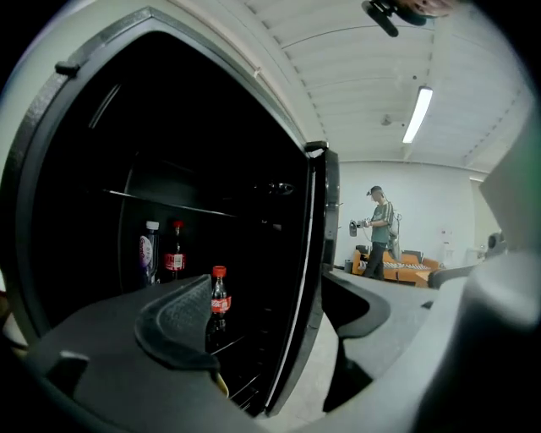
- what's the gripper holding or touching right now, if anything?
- maybe the red-capped bottle by its jaw, but it's hard to tell
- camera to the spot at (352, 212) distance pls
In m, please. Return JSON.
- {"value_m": 2.701}
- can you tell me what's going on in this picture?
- a gripper is reaching into an open black fridge with a few bottles inside, while a person in a cap stands in the background of a white room near some orange-brown boxes.
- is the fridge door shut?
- no, it's open
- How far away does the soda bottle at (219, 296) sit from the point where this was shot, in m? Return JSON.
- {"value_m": 0.228}
